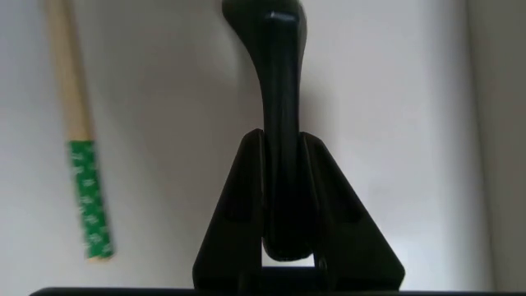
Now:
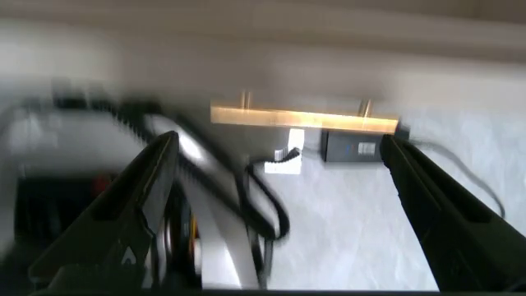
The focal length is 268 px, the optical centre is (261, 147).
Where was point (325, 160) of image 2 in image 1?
out of view
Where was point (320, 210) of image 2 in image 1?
out of view
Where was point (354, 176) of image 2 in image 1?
out of view
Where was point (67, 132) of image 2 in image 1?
out of view
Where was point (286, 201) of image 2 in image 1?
out of view
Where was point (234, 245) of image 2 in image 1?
out of view
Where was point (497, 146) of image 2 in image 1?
out of view
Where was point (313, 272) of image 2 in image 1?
out of view
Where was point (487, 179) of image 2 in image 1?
out of view
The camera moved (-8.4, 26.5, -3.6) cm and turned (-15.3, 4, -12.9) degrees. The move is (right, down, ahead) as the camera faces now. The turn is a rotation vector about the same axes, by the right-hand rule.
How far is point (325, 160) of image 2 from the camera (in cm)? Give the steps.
In image 1: out of view, so can't triangulate
Depth by eye ≈ 71.2 cm
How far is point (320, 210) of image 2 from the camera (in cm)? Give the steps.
In image 1: out of view, so can't triangulate
Depth by eye ≈ 80.3 cm
